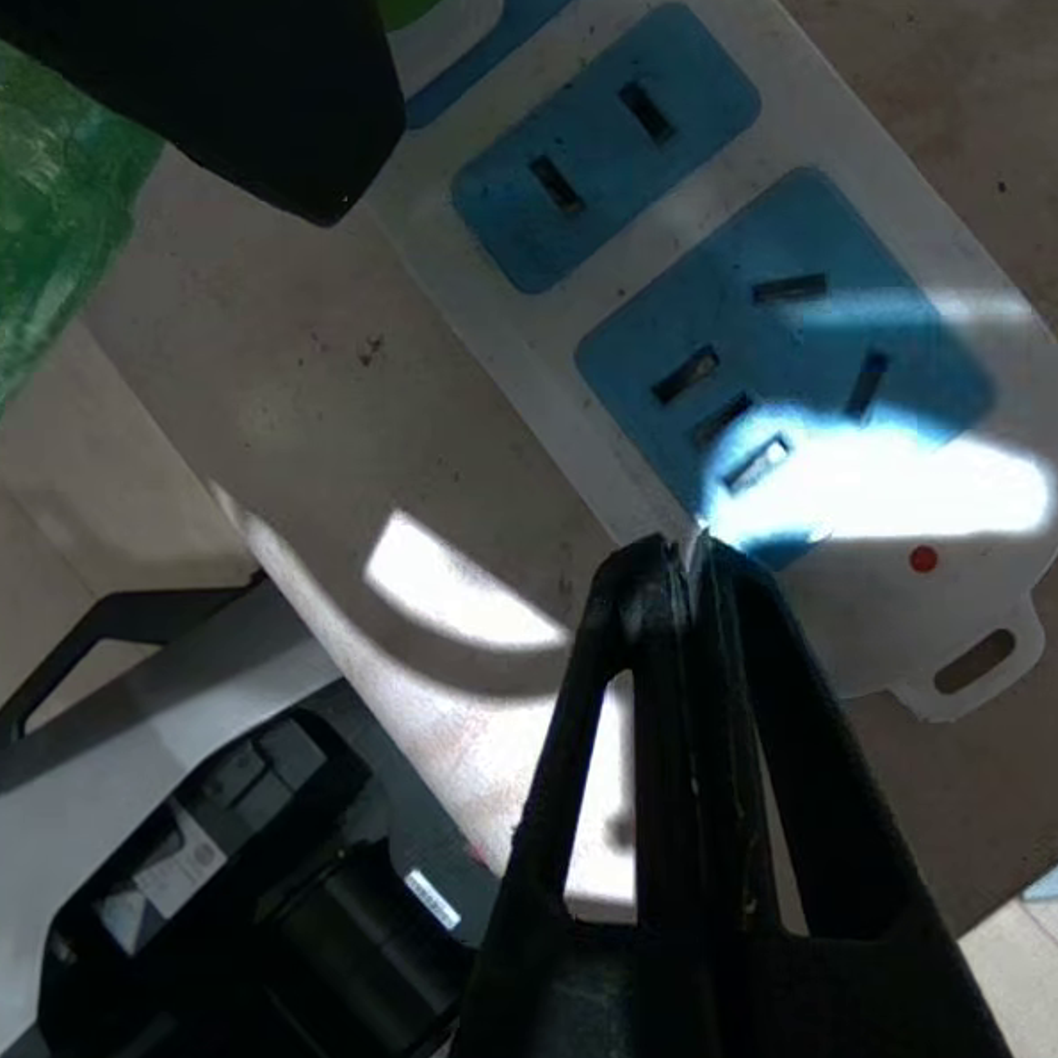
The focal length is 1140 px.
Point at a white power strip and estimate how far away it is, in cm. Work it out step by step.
Pixel: (935, 519)
Opposite edges: (516, 50), (1026, 668)
Size in the image = √((1026 - 516)² + (668 - 50)²) = 801 px
Real size ≈ 10.7 cm
Depth = focal length × real size / size in the image = 1140 × 10.7 / 801 = 15.2 cm
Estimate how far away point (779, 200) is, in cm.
14.7
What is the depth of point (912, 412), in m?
0.145
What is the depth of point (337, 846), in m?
0.760
